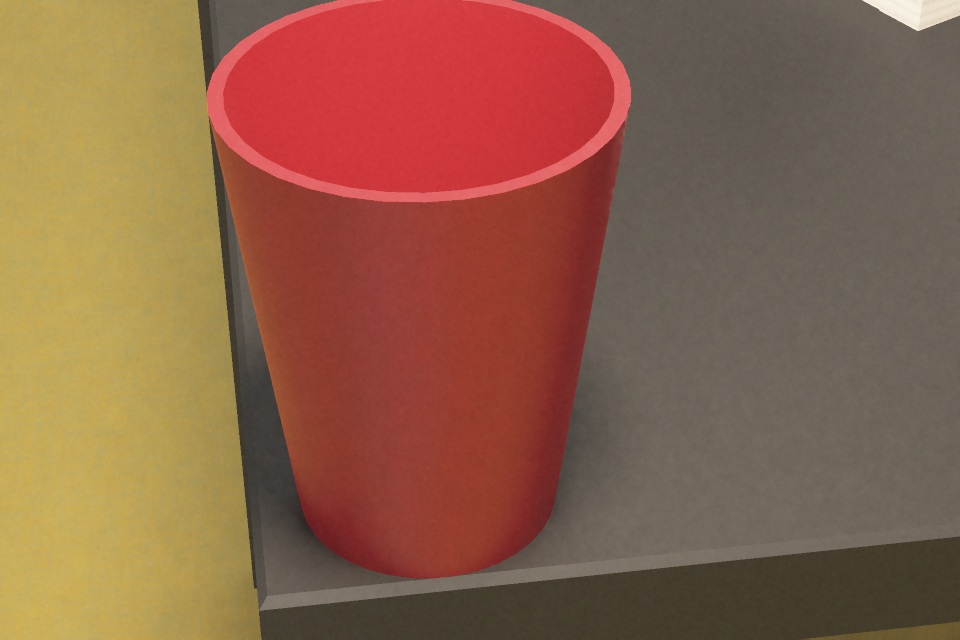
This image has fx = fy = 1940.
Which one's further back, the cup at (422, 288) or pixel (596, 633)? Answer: pixel (596, 633)
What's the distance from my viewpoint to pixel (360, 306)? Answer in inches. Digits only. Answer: 13.8
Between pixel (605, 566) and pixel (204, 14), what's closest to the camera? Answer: pixel (605, 566)
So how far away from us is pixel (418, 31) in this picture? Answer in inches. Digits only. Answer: 15.6
